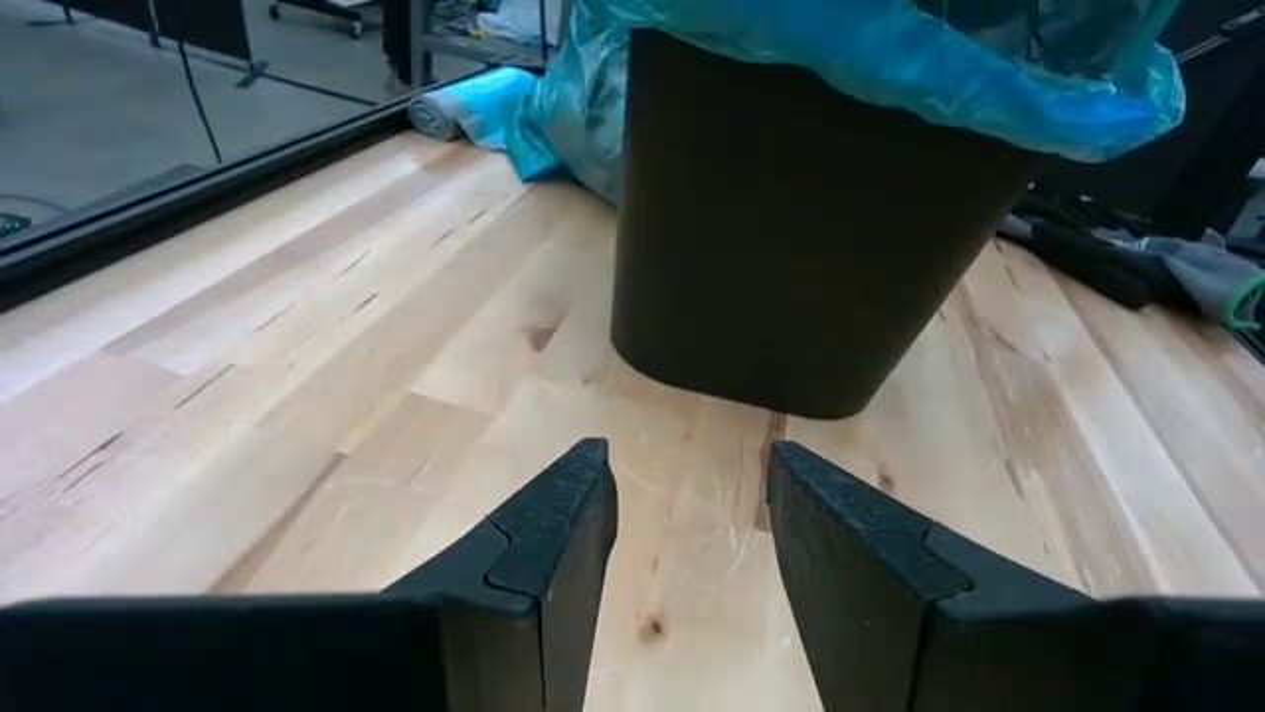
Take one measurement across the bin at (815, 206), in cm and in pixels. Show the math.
Actual size: about 15.1 cm
Opposite edges: (624, 197), (953, 284)
Apparent size = sqrt((953 - 624)^2 + (284 - 197)^2) = 340 px
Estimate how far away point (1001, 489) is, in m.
0.30
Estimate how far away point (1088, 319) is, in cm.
45.9
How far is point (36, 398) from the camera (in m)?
0.24
